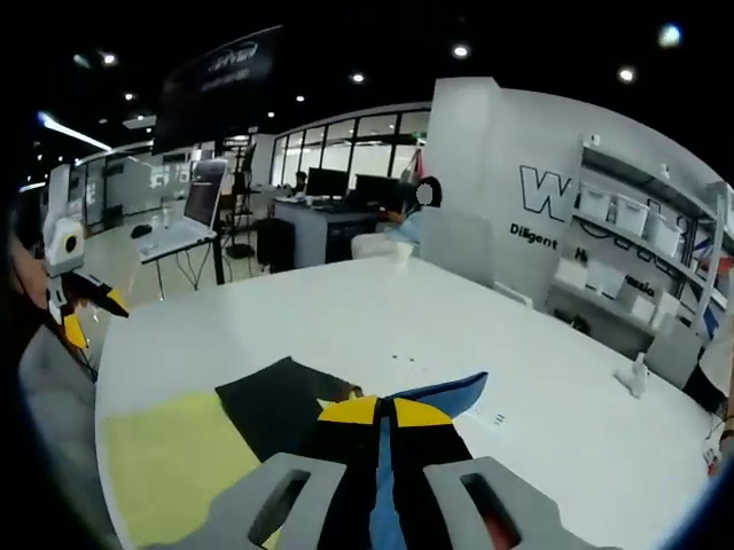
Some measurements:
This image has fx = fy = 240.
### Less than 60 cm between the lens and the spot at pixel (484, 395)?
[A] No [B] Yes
[B]

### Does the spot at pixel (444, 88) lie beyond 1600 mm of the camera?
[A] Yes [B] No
[A]

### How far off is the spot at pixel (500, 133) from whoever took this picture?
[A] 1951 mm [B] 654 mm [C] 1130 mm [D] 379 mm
[A]

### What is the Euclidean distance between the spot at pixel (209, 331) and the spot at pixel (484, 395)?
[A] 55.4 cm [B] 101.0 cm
[A]

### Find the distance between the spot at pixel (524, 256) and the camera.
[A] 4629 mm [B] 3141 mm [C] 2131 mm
[C]

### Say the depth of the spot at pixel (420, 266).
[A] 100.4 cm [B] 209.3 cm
[A]

